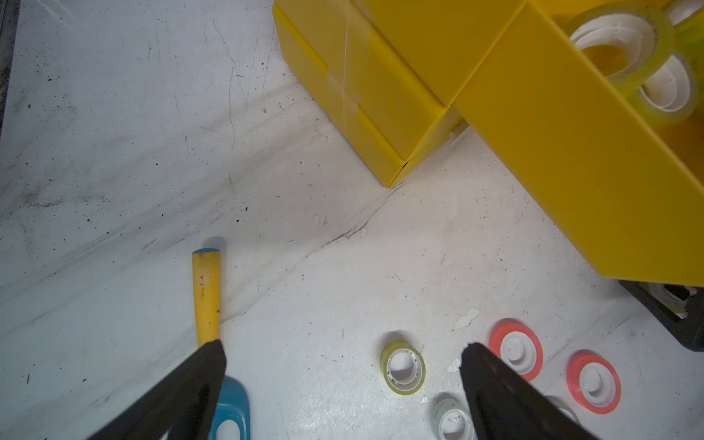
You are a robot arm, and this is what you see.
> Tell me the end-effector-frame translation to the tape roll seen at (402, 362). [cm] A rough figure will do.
The fingertips need to go 6cm right, 16cm down and 10cm forward.
